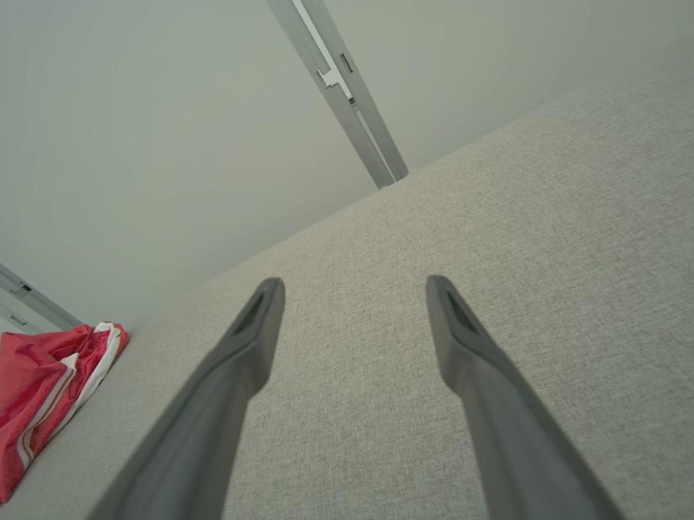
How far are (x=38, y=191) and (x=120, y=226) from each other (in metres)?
0.194

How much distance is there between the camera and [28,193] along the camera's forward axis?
2.655 ft

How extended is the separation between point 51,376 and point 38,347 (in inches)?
2.38

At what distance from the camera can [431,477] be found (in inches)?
7.22

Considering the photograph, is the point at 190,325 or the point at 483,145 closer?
the point at 483,145

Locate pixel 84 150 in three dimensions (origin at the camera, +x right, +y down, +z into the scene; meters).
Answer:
(-0.567, -0.237, 0.749)

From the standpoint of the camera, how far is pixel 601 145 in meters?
0.293

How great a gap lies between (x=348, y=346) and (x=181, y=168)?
668mm

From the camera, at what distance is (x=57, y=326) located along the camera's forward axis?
97.6cm

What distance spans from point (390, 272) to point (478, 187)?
0.122 meters

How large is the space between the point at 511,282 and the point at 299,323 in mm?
182

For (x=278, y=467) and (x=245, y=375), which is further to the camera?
(x=278, y=467)

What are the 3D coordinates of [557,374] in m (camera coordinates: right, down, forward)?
(0.110, 0.060, 0.185)

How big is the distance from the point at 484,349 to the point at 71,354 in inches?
24.21

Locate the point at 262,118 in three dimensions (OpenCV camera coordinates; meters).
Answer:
(-0.168, -0.284, 0.706)

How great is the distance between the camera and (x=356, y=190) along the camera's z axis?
2.601 ft

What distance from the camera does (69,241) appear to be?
88.4cm

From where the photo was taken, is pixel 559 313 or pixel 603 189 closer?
pixel 559 313

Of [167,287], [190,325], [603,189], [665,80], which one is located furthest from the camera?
[167,287]

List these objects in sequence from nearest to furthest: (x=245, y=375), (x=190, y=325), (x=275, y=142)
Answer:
(x=245, y=375) < (x=190, y=325) < (x=275, y=142)

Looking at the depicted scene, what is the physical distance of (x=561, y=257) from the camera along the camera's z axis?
23.2 centimetres

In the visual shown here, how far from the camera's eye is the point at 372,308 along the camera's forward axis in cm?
29.1

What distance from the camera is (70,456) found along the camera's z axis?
389 millimetres
